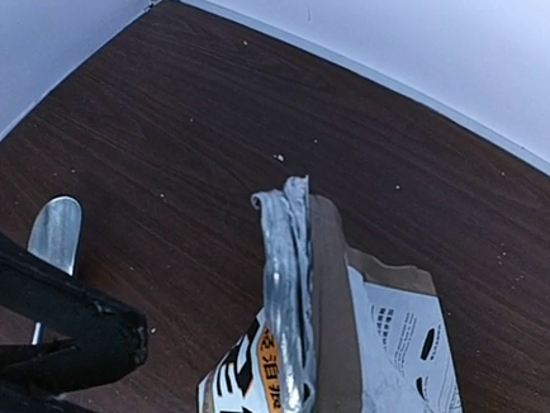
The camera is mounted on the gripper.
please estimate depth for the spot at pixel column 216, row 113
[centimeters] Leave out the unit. 53.9
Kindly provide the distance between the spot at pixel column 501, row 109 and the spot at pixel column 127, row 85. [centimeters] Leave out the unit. 51.1
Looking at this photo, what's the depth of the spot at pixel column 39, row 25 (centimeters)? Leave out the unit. 54.7
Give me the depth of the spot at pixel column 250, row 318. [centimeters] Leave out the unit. 41.2
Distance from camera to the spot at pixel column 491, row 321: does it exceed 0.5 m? No
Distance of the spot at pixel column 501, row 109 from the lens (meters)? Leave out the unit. 0.495
